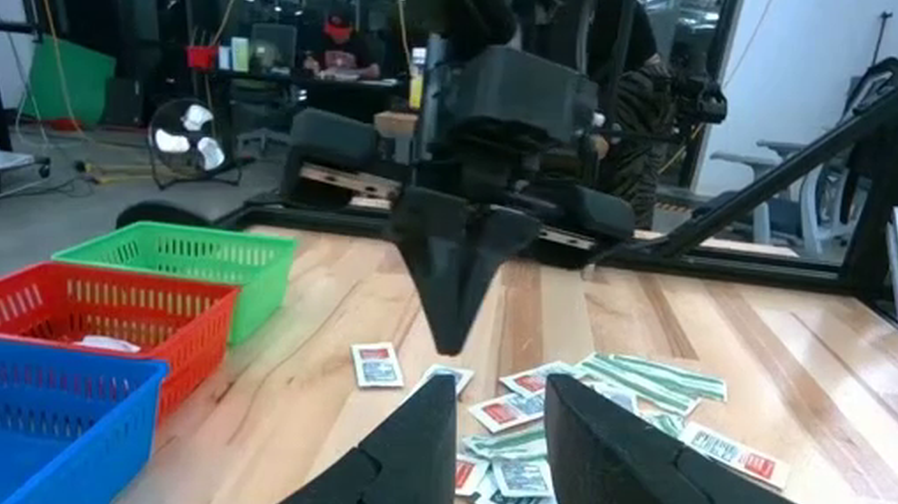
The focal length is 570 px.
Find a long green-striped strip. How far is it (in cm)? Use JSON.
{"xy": [697, 385], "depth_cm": 43.6}
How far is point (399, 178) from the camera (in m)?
0.282
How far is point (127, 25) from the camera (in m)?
4.218
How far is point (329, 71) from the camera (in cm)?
349.3
